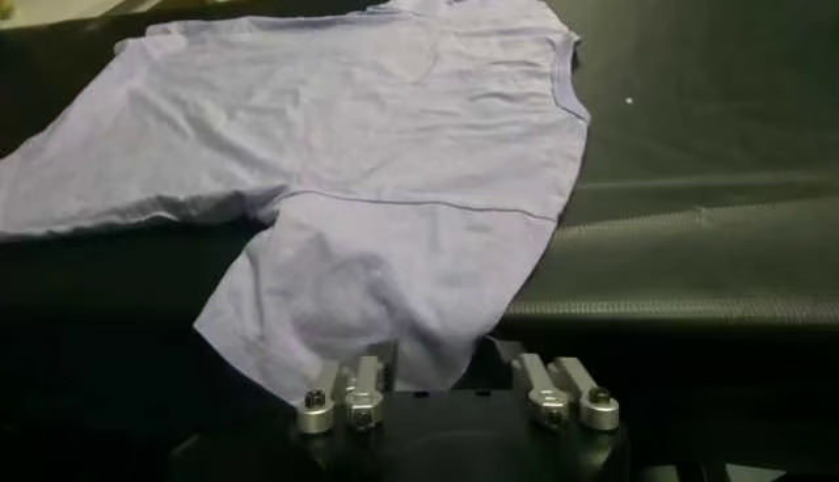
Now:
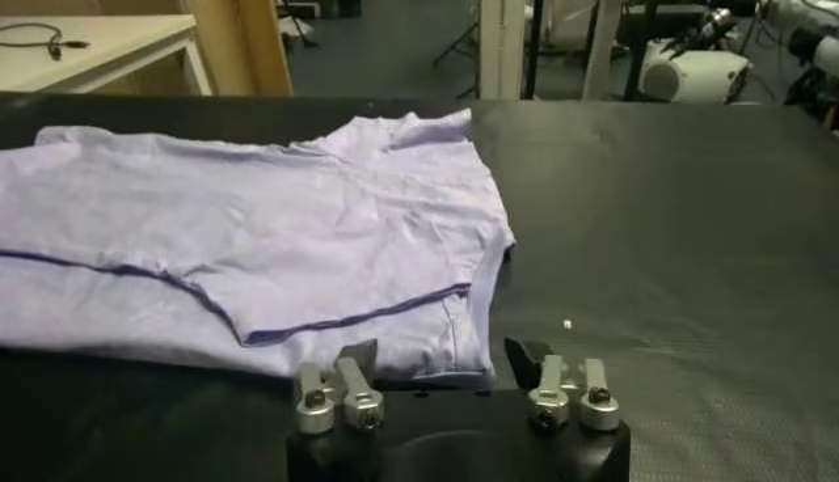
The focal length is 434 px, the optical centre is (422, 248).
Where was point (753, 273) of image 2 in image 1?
[784, 52]
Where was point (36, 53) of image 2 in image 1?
out of view
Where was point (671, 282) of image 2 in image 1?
[713, 68]
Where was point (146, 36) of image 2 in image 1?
out of view
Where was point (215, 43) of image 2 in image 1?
out of view
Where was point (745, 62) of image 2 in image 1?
out of view
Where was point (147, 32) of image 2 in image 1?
out of view
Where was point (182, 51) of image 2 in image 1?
out of view
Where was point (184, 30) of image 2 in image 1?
out of view
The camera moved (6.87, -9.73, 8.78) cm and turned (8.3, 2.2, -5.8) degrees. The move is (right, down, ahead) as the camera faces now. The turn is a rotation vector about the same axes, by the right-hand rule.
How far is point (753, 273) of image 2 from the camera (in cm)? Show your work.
Match in image 1: (784, 52)
Lens distortion: small
Without the rotation = (784, 52) rotated by (-8.3, -2.2, 5.8) degrees = (755, 161)
Shift in y = 161 - 273 = -112 px
Pixels from centre = 161 - 248 = -87 px
Depth = (focal length · move down - pixels from centre · move ahead) / shift = (434 · (-9.73) - (-87) · 8.78) / (-112) = (-4222.82 - (-763.86)) / (-112) = -3458.96 / (-112) = 30.9 cm
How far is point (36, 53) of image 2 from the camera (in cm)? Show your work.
Match in image 1: out of view, so can't triangulate
Depth ≈ 89.8 cm
